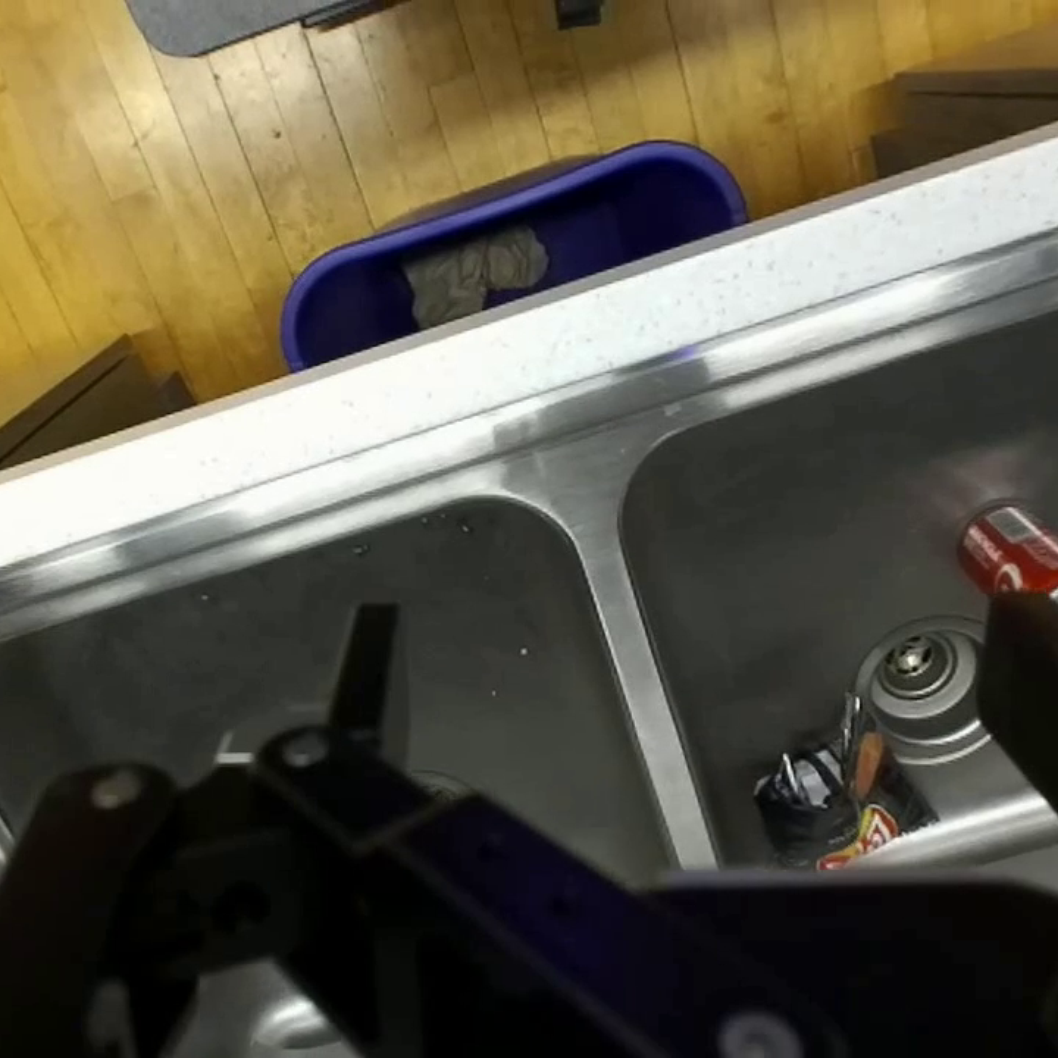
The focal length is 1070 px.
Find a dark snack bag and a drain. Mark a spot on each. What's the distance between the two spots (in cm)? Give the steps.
Dark snack bag: at (838, 798), depth ≈ 70.0 cm
Drain: at (916, 678), depth ≈ 78.2 cm
Gap across the image ≈ 10.6 cm
Depth gap = 78.2 - 70.0 = 8.2 cm
Distance = √(gap across the image² + depth gap²) = √(10.6² + 8.2²) = 13.4 cm
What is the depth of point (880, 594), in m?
0.712
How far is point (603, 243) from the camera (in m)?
1.021
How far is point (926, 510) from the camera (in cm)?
68.9
